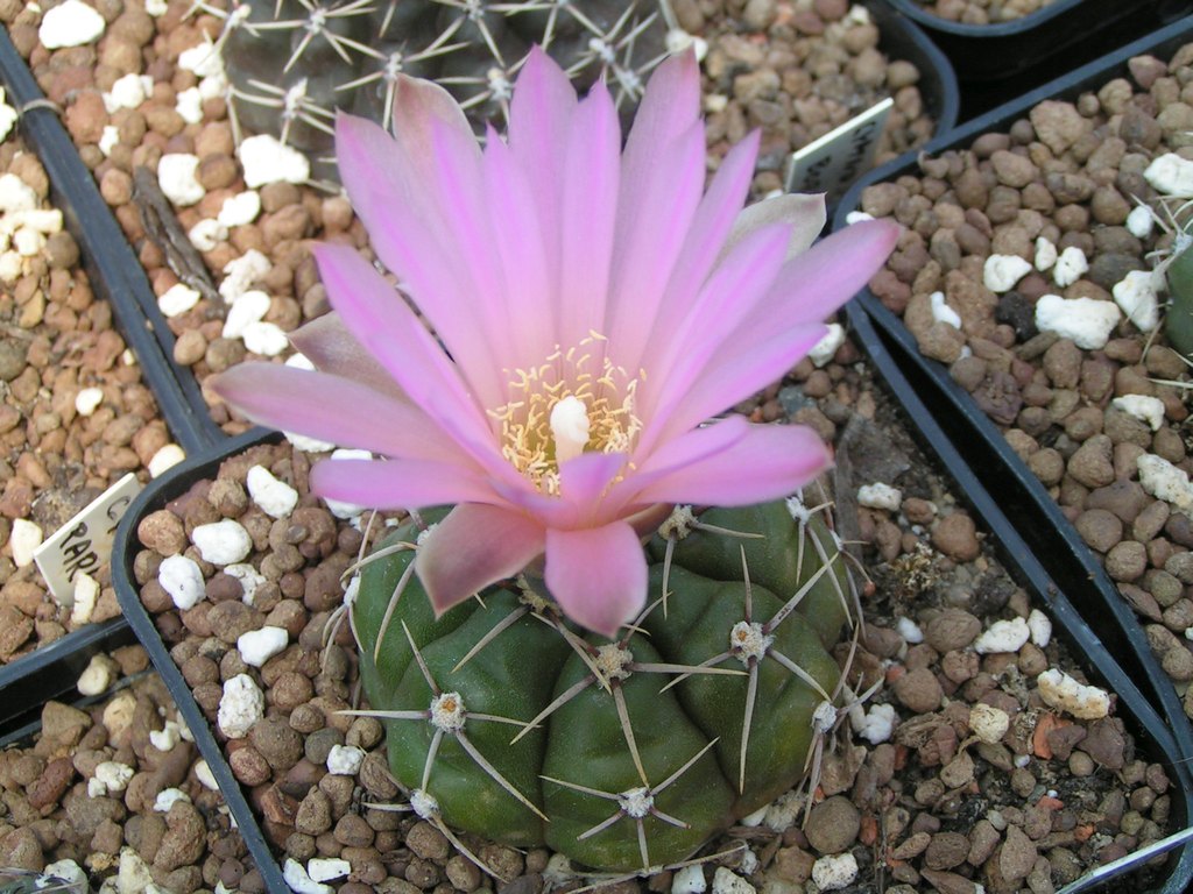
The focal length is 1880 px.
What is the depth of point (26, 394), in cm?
24.5
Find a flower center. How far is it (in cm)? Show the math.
Location: (566, 410)
Edge pixels: (506, 458), (625, 367)
Span in the image = sqrt((625 - 506)^2 + (458 - 367)^2) = 150 px
Real span ≈ 1.3 cm
Depth = focal length * real span / span in the image = 1880 * 1.3 / 150 = 16.3 cm
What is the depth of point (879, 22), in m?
0.271
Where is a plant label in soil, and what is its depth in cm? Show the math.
Location: (85, 540)
Edge pixels: (48, 586), (135, 476)
Span in the image = sqrt((135 - 48)^2 + (586 - 476)^2) = 140 px
Real span ≈ 1.7 cm
Depth = focal length * real span / span in the image = 1880 * 1.7 / 140 = 22.8 cm
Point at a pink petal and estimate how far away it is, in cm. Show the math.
Location: (590, 214)
Edge pixels: (576, 343), (599, 82)
Span in the image = sqrt((599 - 576)^2 + (343 - 82)^2) = 262 px
Real span ≈ 2.2 cm
Depth = focal length * real span / span in the image = 1880 * 2.2 / 262 = 15.8 cm
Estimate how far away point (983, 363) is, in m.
0.226
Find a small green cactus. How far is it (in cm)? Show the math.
Location: (614, 702)
Edge pixels: (389, 735), (837, 641)
Span in the image = sqrt((837 - 389)^2 + (735 - 641)^2) = 458 px
Real span ≈ 4.3 cm
Depth = focal length * real span / span in the image = 1880 * 4.3 / 458 = 17.7 cm
